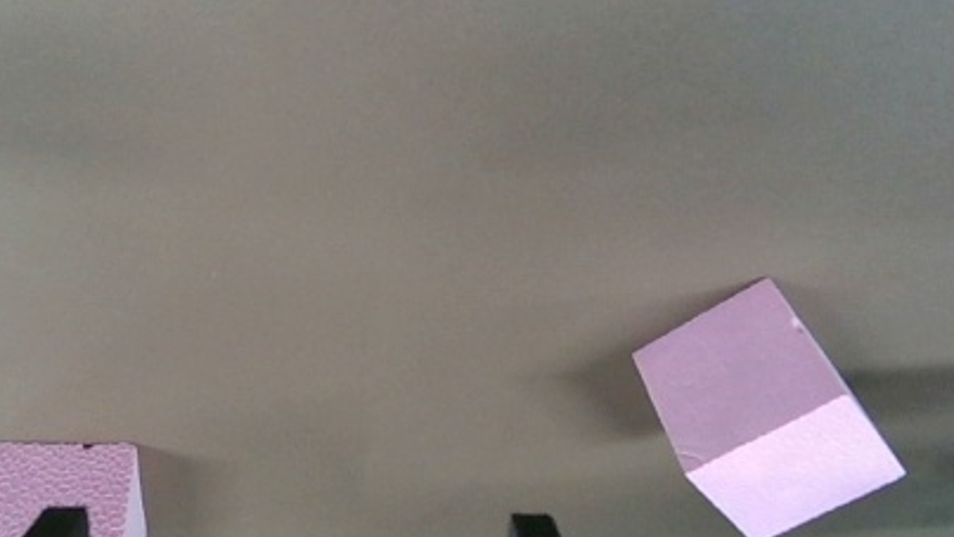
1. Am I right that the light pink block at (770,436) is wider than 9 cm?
no
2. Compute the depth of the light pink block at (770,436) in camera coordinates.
approx. 30.8 cm
